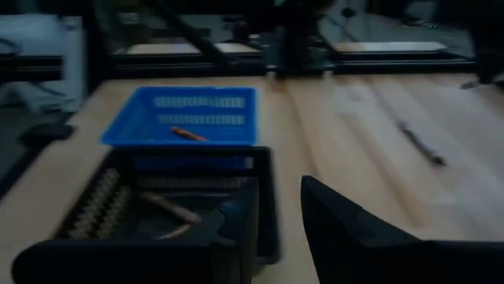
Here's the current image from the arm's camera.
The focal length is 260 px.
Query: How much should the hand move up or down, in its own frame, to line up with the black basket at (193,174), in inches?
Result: down by 2.5 inches
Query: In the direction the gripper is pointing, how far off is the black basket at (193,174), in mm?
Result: roughly 131 millimetres
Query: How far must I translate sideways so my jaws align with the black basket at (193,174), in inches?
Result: left by 2.8 inches
